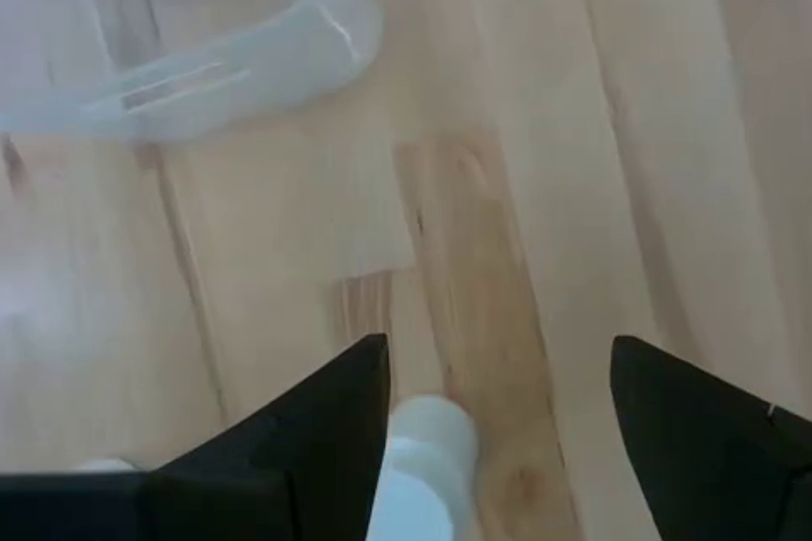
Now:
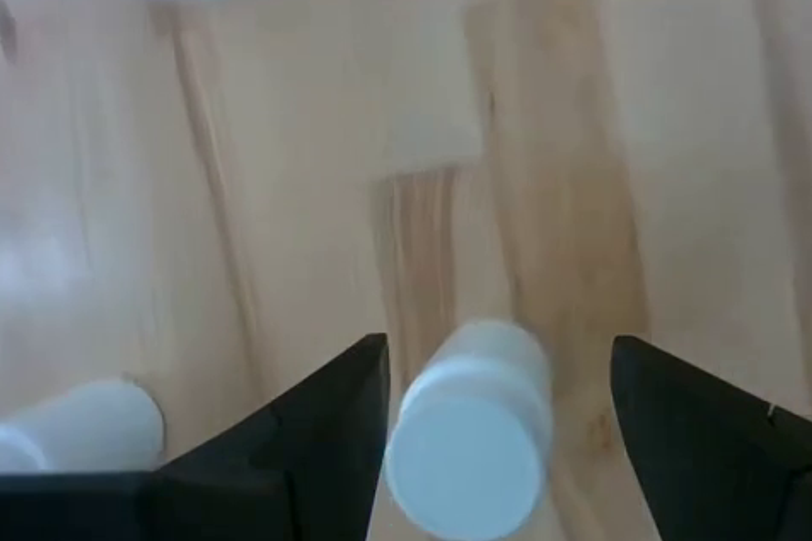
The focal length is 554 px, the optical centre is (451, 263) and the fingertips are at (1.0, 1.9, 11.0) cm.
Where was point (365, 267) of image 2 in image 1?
[323, 354]
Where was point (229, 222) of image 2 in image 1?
[207, 321]
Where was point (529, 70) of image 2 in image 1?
[448, 196]
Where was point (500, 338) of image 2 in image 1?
[436, 411]
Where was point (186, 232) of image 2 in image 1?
[170, 330]
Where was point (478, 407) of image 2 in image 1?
[406, 480]
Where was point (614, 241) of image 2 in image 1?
[523, 329]
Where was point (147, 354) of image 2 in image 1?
[135, 432]
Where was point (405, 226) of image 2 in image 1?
[353, 320]
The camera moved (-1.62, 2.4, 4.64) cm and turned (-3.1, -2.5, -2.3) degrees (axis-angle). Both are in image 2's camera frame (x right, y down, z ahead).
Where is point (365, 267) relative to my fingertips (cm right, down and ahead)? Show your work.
In image 1: (323, 354)
Lens distortion: small
With the camera's turn undone = (323, 354) rotated by (3.1, 2.5, 2.3) degrees = (346, 318)
Parallax in y = 318 − 267 = 51 px
Pixels from centre = 318 − 263 = 55 px
Depth = (focal length × move down − pixels from centre × move ahead) / parallax = (554 × 2.4 − 55 × 4.64) / 51 = (1329.6 − 255.2) / 51 = 1074.4 / 51 = 21.1 cm
Right of the camera = (x − centre x) × depth / focal length = (365 − 451) × 21.1 / 554 = -3.3 cm
Down from the camera = (y − centre y) × depth / focal length = (267 − 263) × 21.1 / 554 = 0.2 cm
Offset = (right, down, depth) − fingertips = (-3.3, 0.2, 21.1) − (1.0, 1.9, 11.0) = (-4.3, -1.7, 10.1) cm
Would closing now pinch that exact spot? no
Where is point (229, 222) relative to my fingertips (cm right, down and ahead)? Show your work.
In image 1: (207, 321)
Lens distortion: small
With the camera's turn undone = (207, 321) rotated by (3.1, 2.5, 2.3) degrees = (235, 281)
Parallax in y = 281 − 222 = 59 px
Pixels from centre = 281 − 263 = 18 px
Depth = (focal length × move down − pixels from centre × move ahead) / parallax = (554 × 2.4 − 18 × 4.64) / 59 = (1329.6 − 83.52) / 59 = 1246.08 / 59 = 21.1 cm
Right of the camera = (x − centre x) × depth / focal length = (229 − 451) × 21.1 / 554 = -8.5 cm
Down from the camera = (y − centre y) × depth / focal length = (222 − 263) × 21.1 / 554 = -1.6 cm
Offset = (right, down, depth) − fingertips = (-8.5, -1.6, 21.1) − (1.0, 1.9, 11.0) = (-9.5, -3.5, 10.1) cm
Would closing now pinch that exact spot? no
